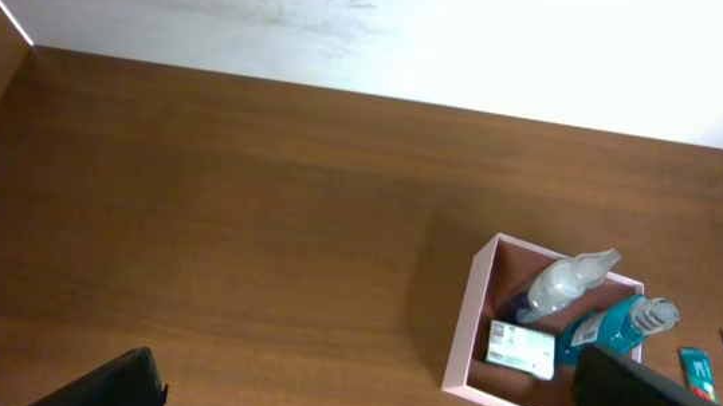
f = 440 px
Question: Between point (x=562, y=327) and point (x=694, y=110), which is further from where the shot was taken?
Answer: Farther: point (x=694, y=110)

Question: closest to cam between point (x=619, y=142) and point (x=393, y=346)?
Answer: Should be point (x=393, y=346).

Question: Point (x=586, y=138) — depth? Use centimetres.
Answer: 74.0 cm from the camera.

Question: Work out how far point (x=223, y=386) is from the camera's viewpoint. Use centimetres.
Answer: The depth is 52.0 cm.

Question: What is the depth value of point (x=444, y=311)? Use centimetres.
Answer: Looks like 58.3 cm.

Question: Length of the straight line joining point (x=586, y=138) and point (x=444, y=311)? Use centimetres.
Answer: 40.9 cm

